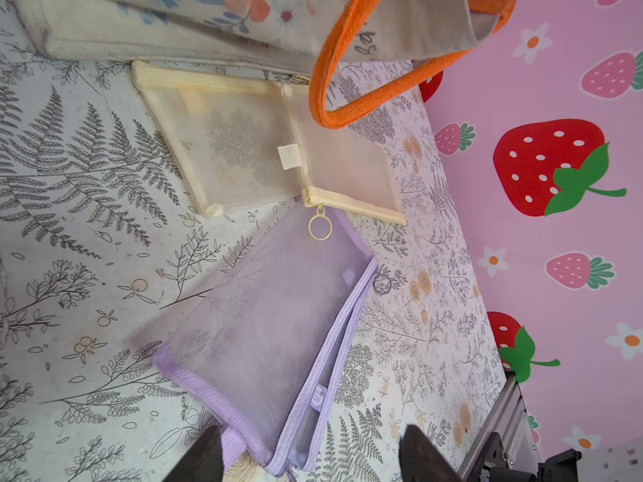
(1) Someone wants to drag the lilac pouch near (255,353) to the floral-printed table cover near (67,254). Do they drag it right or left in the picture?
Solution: left
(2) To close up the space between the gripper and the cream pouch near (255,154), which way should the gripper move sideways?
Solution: left
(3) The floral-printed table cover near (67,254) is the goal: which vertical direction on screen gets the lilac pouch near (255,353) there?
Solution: up
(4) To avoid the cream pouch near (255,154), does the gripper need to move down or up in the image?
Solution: down
